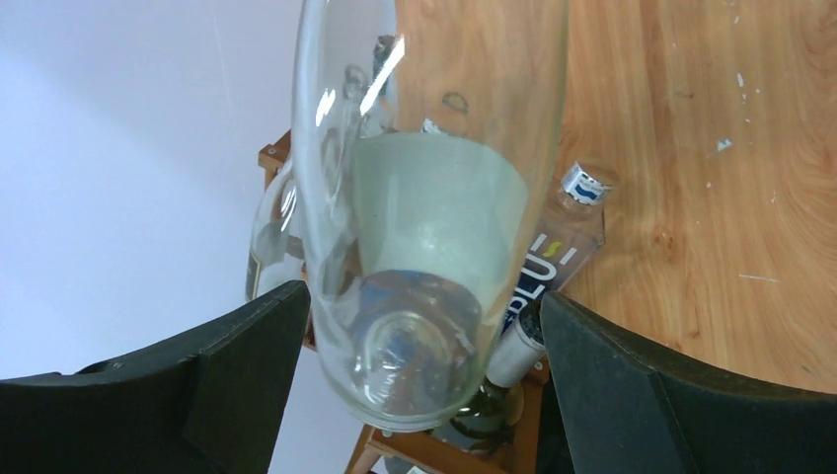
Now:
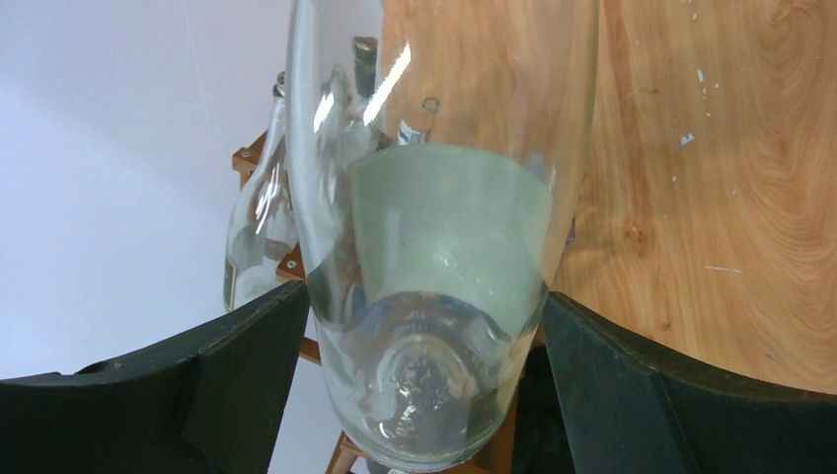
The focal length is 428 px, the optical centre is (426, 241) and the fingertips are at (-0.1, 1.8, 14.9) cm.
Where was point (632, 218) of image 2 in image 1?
[662, 224]
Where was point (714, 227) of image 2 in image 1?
[749, 235]
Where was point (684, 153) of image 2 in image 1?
[720, 159]
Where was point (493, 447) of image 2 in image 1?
[515, 450]
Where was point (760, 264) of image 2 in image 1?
[798, 273]
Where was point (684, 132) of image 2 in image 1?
[721, 138]
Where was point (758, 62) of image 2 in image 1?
[803, 68]
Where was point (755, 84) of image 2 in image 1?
[799, 90]
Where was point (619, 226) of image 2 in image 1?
[648, 232]
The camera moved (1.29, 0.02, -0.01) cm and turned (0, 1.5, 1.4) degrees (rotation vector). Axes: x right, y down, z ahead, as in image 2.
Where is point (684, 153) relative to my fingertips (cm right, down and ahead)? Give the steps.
Match in image 1: (720, 159)
Lens distortion: small
Without the rotation = (720, 159) rotated by (0, -1.5, -1.4) degrees = (702, 154)
Disparity in x = 702 − 684 = 18 px
Pixels from centre = 702 − 426 = 276 px
Depth = (focal length × move right − pixels from centre × move ahead) / disparity = (428 × 1.29 − 276 × (-0.01)) / 18 = (552.12 − (-2.76)) / 18 = 554.88 / 18 = 30.8 cm
Right of the camera ≈ 18.8 cm
Down from the camera ≈ -6.4 cm
From the fingertips = (right, down, depth) − fingertips = (18.8, -6.4, 30.8) − (-0.1, 1.8, 14.9) = (18.9, -8.2, 15.9) cm
Is that point where the fingertips would close? no
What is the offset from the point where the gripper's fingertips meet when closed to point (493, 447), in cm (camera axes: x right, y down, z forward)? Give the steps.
Match in image 1: (515, 450)
Lens distortion: small, but the parallax is too slight for a reliable depth
Estimated depth ≈ 31.4 cm
Right of the camera ≈ 5.0 cm
Down from the camera ≈ 15.3 cm
From the fingertips = (right, down, depth) − fingertips = (5.0, 15.3, 31.4) − (-0.1, 1.8, 14.9) = (5.1, 13.5, 16.5) cm
Is that point where the fingertips would close? no
